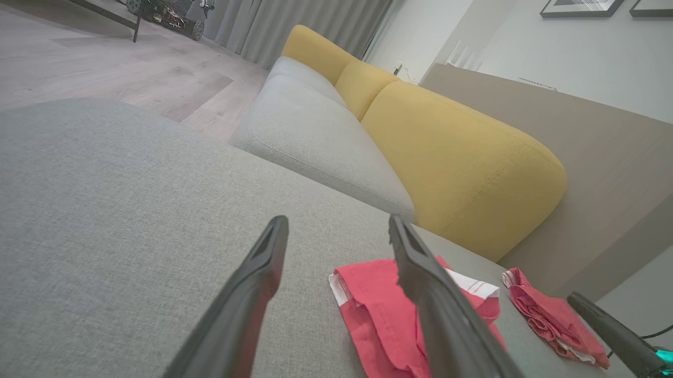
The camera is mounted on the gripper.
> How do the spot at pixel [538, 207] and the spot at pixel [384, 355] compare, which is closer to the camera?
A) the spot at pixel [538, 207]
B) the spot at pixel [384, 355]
B)
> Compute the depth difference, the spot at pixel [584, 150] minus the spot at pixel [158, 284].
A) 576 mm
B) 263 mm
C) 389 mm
A)
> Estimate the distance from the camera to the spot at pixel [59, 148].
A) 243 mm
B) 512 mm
A)
